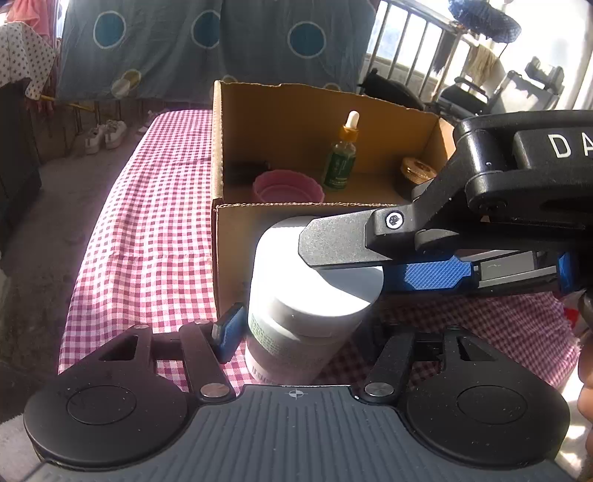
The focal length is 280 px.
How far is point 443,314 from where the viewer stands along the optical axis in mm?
222

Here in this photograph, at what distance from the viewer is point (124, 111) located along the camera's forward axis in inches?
46.91

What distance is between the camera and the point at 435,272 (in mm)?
116

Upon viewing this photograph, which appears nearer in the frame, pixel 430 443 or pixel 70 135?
pixel 430 443

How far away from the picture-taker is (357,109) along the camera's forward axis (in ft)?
0.955

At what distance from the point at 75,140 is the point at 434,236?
5.693ft

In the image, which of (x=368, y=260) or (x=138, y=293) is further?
(x=138, y=293)

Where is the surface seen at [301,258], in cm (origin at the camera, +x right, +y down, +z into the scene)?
(0.1, 0.5, 9.2)

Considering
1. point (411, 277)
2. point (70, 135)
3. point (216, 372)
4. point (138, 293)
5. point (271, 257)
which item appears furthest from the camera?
point (70, 135)

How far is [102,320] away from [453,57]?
206.0 centimetres

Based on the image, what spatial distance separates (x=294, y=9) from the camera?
0.996 meters

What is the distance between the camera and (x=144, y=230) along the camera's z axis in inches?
8.66

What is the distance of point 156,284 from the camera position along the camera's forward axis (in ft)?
0.617

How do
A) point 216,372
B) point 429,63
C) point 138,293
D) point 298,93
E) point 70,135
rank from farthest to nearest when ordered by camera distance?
point 429,63 → point 70,135 → point 298,93 → point 138,293 → point 216,372

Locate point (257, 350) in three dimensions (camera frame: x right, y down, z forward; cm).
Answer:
(-1.9, 4.8, 12.0)

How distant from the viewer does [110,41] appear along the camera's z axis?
84.9cm

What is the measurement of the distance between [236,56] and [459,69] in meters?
1.433

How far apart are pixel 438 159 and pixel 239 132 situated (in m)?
0.259

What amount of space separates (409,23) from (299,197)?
5.324 feet

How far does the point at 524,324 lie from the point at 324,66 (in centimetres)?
146.1

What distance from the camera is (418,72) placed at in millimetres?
1382

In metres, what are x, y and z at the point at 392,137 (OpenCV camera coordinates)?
(0.123, -0.139, 0.328)

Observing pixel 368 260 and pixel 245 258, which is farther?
pixel 245 258
